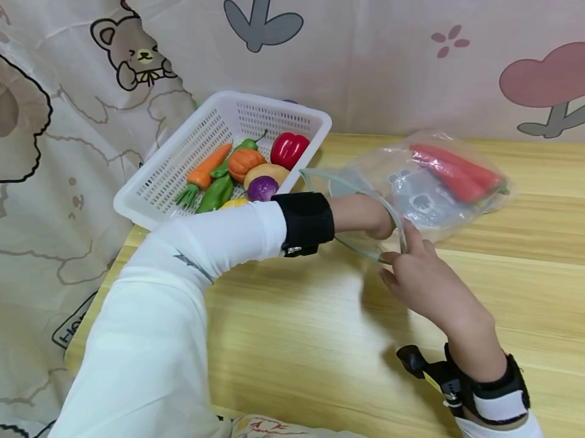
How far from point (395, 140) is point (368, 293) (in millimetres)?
362

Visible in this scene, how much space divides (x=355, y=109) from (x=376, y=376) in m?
0.499

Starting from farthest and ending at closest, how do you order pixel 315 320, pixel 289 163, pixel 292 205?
pixel 289 163
pixel 315 320
pixel 292 205

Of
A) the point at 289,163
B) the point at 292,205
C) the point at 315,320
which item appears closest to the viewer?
the point at 292,205

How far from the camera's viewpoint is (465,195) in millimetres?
472

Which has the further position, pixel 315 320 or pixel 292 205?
pixel 315 320

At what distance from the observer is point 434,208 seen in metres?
0.503

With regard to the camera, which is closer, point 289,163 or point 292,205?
point 292,205

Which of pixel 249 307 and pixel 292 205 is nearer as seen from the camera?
pixel 292 205

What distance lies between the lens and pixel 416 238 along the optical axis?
33.5cm

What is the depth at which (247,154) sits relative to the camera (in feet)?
1.699

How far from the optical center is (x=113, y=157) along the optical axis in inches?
19.58

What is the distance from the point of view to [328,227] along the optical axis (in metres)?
0.289

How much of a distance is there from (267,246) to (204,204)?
0.286 m

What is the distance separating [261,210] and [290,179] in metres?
0.184

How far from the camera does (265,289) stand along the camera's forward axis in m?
0.464

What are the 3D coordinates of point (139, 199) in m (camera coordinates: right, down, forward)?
(-0.271, -0.038, 0.489)

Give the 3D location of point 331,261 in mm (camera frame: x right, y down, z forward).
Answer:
(66, 79, 474)

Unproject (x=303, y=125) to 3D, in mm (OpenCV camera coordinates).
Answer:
(21, -204, 548)

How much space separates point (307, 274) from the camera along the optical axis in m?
0.470

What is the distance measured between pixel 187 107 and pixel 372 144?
0.427 metres

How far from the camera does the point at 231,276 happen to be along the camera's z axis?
0.480 m

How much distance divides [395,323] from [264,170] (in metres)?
0.353
